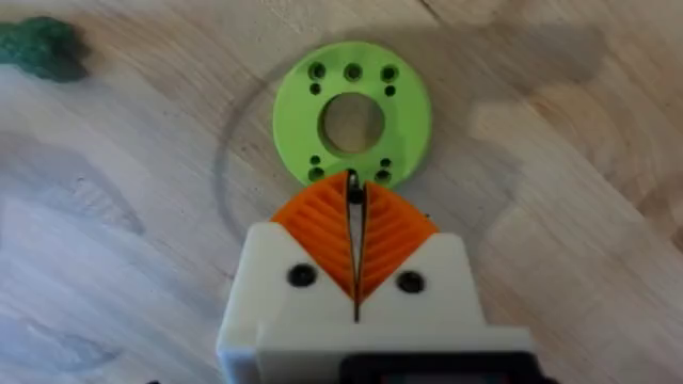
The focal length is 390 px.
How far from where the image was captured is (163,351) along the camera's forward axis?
0.965 ft

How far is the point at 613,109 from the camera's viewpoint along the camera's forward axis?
0.24 metres

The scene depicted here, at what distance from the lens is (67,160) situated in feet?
0.84

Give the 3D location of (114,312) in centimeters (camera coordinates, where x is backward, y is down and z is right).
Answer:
(-28.6, 9.2, -16.9)

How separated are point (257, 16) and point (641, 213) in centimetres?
27.2

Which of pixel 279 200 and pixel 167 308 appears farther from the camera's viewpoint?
pixel 167 308

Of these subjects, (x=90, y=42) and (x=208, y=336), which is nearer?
(x=90, y=42)

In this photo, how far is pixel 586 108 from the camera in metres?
0.24

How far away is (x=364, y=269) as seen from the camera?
152 mm

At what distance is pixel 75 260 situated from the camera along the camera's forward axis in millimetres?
275

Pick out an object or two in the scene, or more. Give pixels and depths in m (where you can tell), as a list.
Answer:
- green vegetable (38, 48): 0.209 m
- small dark screw (354, 186)
- disc (352, 107): 0.236 m

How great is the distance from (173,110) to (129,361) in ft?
0.65

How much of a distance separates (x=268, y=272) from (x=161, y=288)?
17.5cm

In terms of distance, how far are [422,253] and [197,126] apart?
0.543ft

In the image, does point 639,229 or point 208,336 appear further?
point 208,336

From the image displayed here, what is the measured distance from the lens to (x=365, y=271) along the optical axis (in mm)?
150

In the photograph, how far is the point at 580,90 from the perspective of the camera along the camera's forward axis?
23.4cm

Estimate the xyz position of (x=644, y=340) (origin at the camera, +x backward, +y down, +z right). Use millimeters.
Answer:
(-281, 111, 214)
